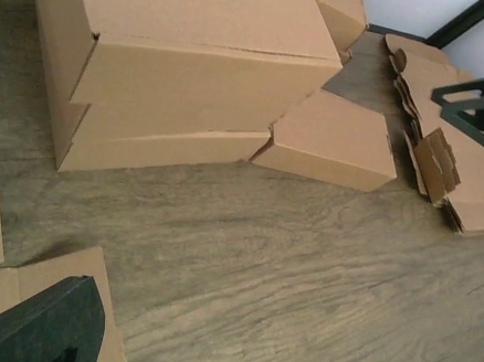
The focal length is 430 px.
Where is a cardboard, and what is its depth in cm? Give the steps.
Pixel: (330, 139)
Edge pixels: (321, 180), (342, 98)
Span in the image = √((342 − 321)² + (180 − 98)²) = 85 px
Physical span ≈ 10.4 cm
Depth = focal length × physical span / span in the image = 430 × 10.4 / 85 = 52.6 cm
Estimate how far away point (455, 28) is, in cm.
90.8
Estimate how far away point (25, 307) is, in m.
0.075
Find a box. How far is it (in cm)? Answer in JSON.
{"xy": [190, 11], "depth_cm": 25.8}
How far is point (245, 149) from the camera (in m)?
0.439
